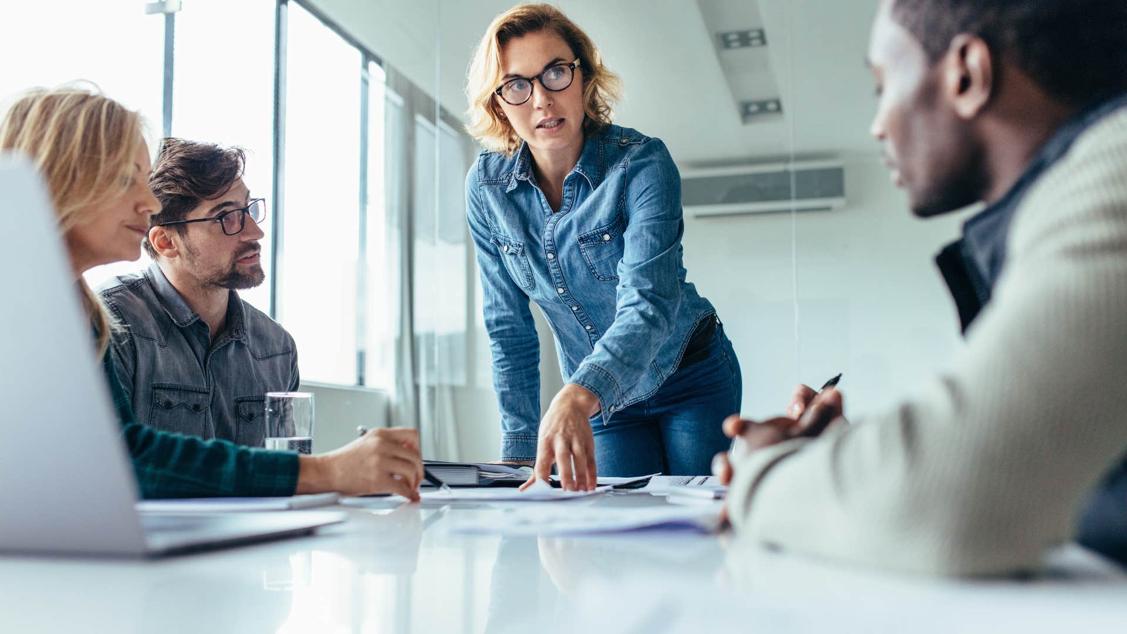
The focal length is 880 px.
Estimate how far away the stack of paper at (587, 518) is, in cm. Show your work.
Edge pixels: (460, 521), (721, 521)
Actual size ≈ 21.4 cm
Apparent size = 721 − 460 = 261 px
Distance = focal length × actual size ÷ apparent size = 880 × 21.4 ÷ 261 = 72.2 cm
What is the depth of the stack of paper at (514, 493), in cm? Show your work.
Edge pixels: (422, 491), (604, 491)
Actual size ≈ 22.2 cm
Apparent size = 604 − 422 = 182 px
Distance = focal length × actual size ÷ apparent size = 880 × 22.2 ÷ 182 = 107.3 cm
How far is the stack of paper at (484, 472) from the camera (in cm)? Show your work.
Edge pixels: (425, 474), (528, 478)
Actual size ≈ 15.3 cm
Apparent size = √((528 − 425)² + (478 − 474)²) = 103 px
Distance = focal length × actual size ÷ apparent size = 880 × 15.3 ÷ 103 = 130.7 cm
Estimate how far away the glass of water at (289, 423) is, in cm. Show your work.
Edge pixels: (289, 392), (289, 450)
Actual size ≈ 8.7 cm
Apparent size = 450 − 392 = 58 px
Distance = focal length × actual size ÷ apparent size = 880 × 8.7 ÷ 58 = 132.0 cm
